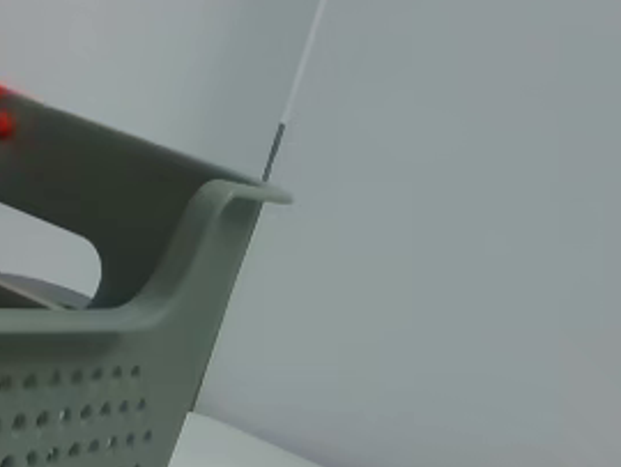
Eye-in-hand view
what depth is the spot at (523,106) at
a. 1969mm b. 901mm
b
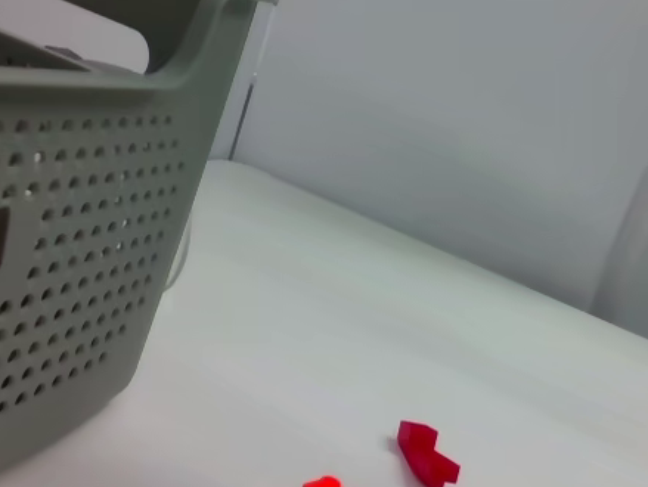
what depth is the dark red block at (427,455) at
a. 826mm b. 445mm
b
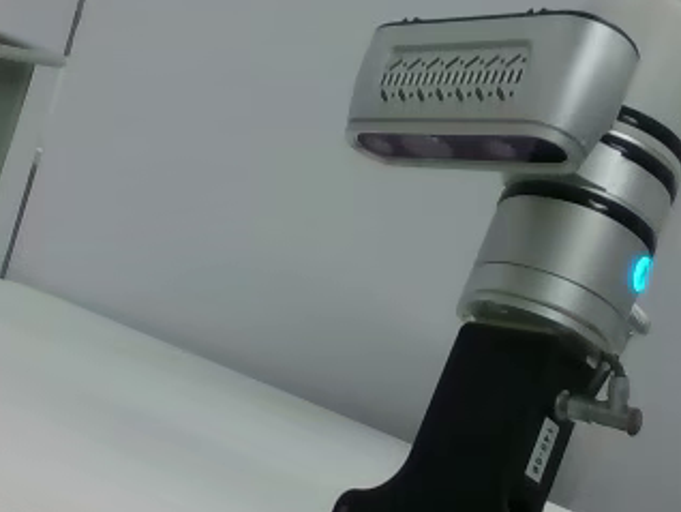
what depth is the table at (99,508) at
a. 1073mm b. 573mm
b
